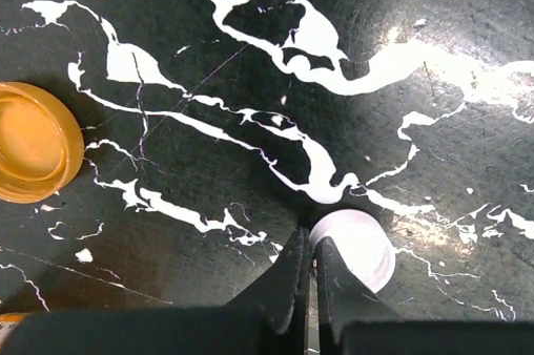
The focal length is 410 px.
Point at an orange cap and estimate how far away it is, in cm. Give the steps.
Location: (26, 141)
Endpoints: (34, 86), (34, 202)
Apparent size = 202 − 86 = 116 px
Actual size ≈ 4.0 cm
Depth = focal length × actual size / apparent size = 410 × 4.0 / 116 = 14.1 cm
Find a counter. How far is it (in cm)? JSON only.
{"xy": [510, 199], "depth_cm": 15.1}
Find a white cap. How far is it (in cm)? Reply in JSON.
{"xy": [352, 253], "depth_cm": 15.6}
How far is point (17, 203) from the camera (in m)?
0.156
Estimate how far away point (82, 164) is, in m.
0.150
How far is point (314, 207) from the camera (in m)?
0.154
